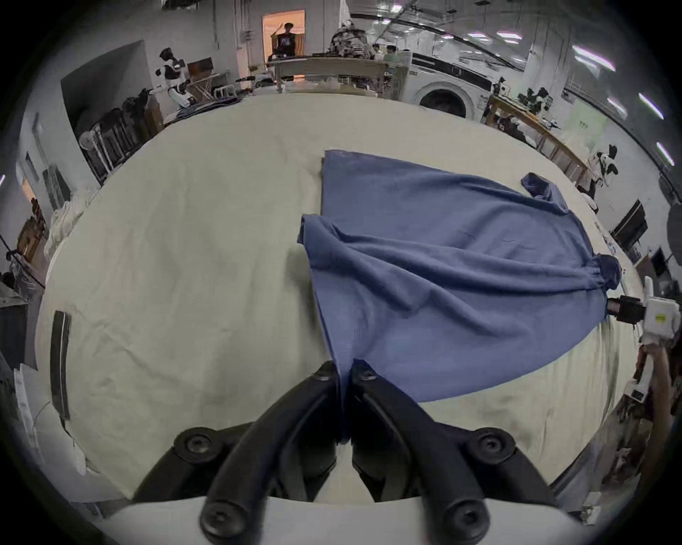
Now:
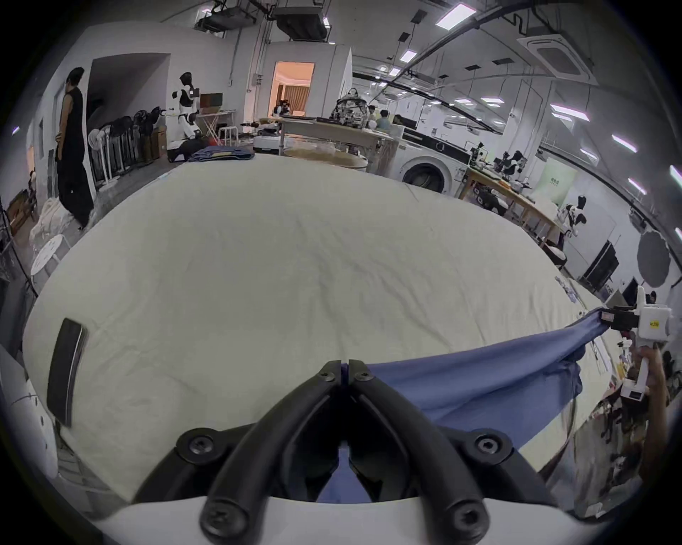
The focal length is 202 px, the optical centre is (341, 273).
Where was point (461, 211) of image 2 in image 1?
[488, 135]
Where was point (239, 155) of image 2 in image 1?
[225, 101]
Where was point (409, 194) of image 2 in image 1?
[427, 116]
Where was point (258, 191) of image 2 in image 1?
[243, 127]
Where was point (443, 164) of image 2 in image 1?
[463, 90]
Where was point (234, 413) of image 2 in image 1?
[190, 389]
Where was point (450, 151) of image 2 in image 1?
[469, 76]
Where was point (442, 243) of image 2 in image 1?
[470, 162]
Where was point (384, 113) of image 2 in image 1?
[391, 48]
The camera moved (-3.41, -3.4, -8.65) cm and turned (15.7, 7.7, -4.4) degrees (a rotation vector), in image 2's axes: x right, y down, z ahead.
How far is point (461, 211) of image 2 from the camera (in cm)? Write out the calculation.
In image 1: (488, 135)
Lens distortion: too large to triangulate
Depth by eye ≈ 80.0 cm
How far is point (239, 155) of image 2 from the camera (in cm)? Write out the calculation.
In image 1: (225, 101)
Lens distortion: too large to triangulate
Depth by eye ≈ 66.8 cm
